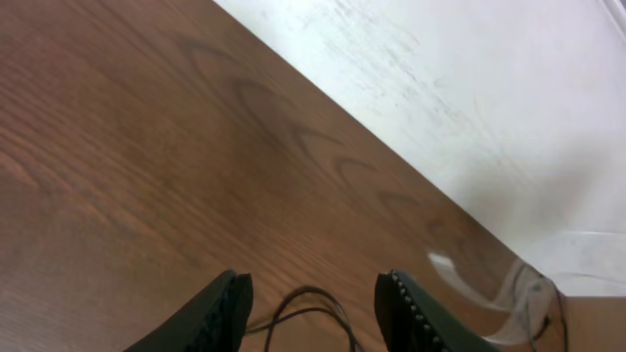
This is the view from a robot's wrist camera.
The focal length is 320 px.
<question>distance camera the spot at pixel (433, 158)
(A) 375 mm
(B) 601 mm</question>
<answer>B</answer>
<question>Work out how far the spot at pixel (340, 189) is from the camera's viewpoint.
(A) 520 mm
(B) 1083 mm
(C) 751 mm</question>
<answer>A</answer>
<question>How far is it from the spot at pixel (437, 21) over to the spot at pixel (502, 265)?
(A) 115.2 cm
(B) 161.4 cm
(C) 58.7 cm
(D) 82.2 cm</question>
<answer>C</answer>
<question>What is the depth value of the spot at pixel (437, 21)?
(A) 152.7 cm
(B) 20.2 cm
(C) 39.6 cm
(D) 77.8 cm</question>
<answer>C</answer>
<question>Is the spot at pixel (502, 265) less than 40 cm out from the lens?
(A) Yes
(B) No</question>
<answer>B</answer>
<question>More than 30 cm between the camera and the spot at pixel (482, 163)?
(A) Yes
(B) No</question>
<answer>A</answer>
